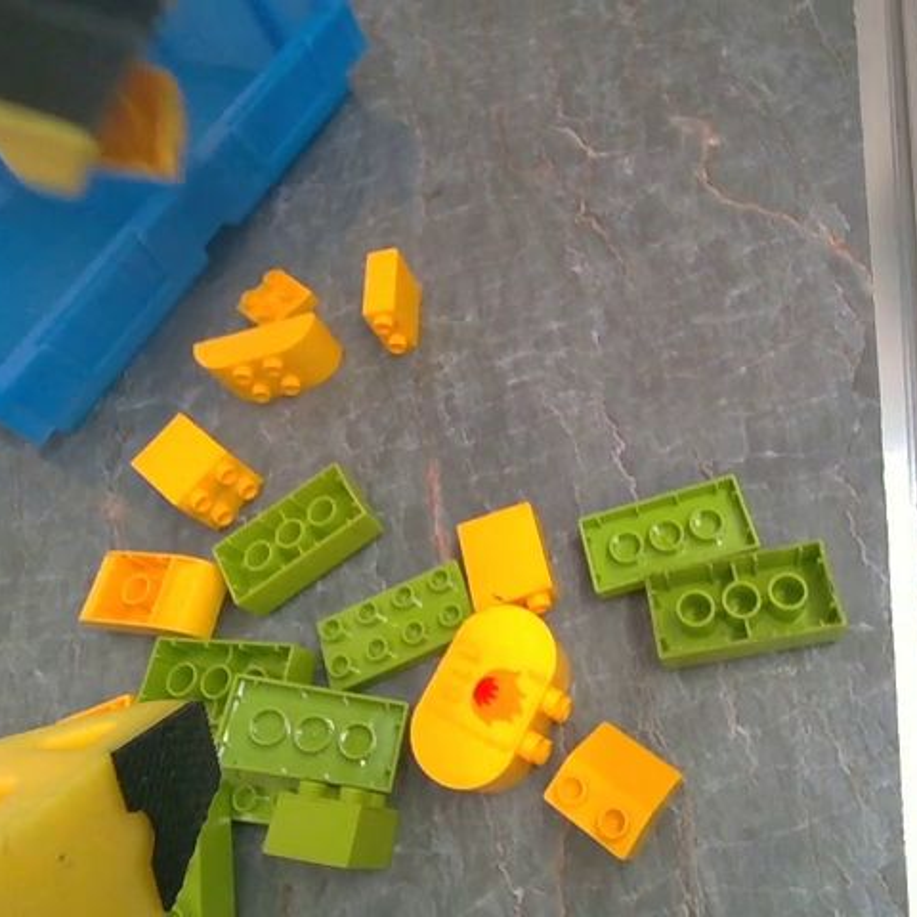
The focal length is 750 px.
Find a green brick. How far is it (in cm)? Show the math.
Position in the image: (719, 574)
Edges: (652, 620), (833, 588)
Span in the image = sqrt((833 - 652)^2 + (620 - 588)^2) = 184 px
Physical span ≈ 6.5 cm
Depth = focal length * physical span / span in the image = 750 * 6.5 / 184 = 26.5 cm
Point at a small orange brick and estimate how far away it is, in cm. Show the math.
Position in the image: (612, 786)
Edges: (566, 756), (652, 817)
Span in the image = sqrt((652 - 566)^2 + (817 - 756)^2) = 105 px
Physical span ≈ 3.2 cm
Depth = focal length * physical span / span in the image = 750 * 3.2 / 105 = 22.9 cm
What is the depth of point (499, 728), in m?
0.25
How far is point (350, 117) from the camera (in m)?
0.48
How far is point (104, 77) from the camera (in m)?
0.20
